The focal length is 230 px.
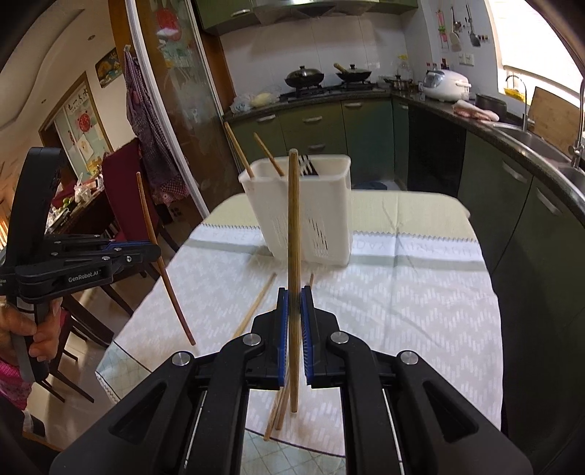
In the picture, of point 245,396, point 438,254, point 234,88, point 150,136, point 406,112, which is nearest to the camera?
point 245,396

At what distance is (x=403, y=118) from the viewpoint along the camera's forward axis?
1227mm

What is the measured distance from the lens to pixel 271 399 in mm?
218

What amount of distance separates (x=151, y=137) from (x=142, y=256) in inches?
46.61

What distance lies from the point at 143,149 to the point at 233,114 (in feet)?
2.61

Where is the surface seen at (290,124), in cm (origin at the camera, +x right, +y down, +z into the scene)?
(0.1, -86.5, 151.7)

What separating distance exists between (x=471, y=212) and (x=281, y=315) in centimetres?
107.2

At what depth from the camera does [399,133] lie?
1.39 meters

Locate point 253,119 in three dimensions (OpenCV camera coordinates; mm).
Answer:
(-273, -905, 1489)

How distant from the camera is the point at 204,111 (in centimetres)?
125.7

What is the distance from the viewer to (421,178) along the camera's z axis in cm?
126.1

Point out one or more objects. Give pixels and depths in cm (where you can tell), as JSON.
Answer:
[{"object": "white slotted utensil holder", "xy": [311, 212], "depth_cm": 28.7}, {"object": "lighter wooden chopstick", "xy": [293, 219]}]

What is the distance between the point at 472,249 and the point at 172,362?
43.2 centimetres

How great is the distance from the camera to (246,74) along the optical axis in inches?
64.68

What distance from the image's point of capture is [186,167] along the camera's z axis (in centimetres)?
100.2

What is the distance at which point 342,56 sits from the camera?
149.9 centimetres

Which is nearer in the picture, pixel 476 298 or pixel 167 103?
pixel 476 298

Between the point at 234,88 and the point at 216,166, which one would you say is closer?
the point at 216,166
